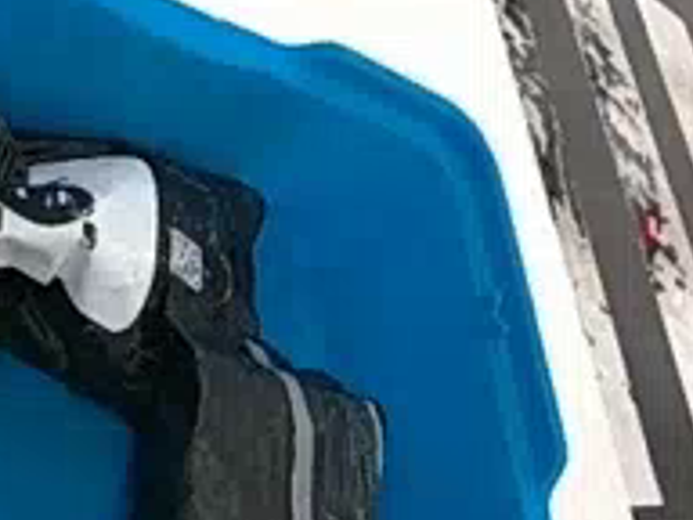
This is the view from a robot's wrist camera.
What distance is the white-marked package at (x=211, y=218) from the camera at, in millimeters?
216 mm.

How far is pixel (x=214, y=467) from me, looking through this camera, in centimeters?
17.6 cm.

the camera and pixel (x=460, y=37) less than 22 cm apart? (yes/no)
No.

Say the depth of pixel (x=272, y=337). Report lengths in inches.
10.8 in.

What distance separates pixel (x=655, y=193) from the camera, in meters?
2.786 m.

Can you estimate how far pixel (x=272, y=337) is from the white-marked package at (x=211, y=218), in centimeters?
7.1 cm.

